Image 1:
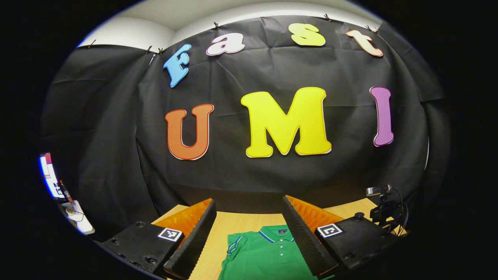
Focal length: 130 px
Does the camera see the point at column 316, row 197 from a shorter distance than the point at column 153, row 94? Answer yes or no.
yes

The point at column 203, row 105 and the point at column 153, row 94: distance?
40 cm

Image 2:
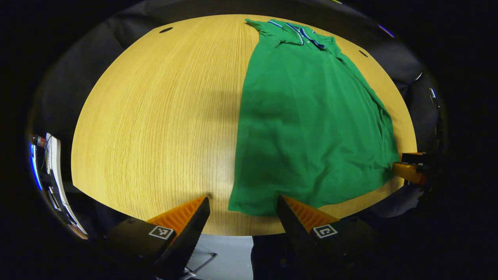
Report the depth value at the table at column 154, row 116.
14 cm

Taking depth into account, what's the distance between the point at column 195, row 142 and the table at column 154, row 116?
9 cm

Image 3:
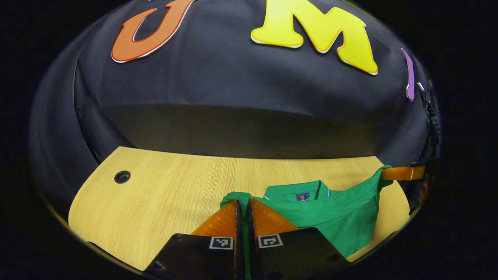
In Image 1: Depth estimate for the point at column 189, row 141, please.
52 cm

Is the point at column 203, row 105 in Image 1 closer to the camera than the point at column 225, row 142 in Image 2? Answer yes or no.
no

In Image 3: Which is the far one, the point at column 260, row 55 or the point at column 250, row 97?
the point at column 250, row 97

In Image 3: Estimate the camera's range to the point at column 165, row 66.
16 cm

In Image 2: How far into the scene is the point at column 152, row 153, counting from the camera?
13 cm

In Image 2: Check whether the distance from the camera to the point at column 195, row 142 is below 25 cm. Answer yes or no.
yes

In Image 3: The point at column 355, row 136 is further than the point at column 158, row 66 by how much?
13 cm

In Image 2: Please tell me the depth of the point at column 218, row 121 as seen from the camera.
15 cm

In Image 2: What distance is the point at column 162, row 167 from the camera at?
13 cm

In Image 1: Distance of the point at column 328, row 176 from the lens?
43 cm

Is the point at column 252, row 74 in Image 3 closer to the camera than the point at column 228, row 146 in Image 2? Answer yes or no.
no

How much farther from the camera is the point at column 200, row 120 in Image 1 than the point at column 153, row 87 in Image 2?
35 cm

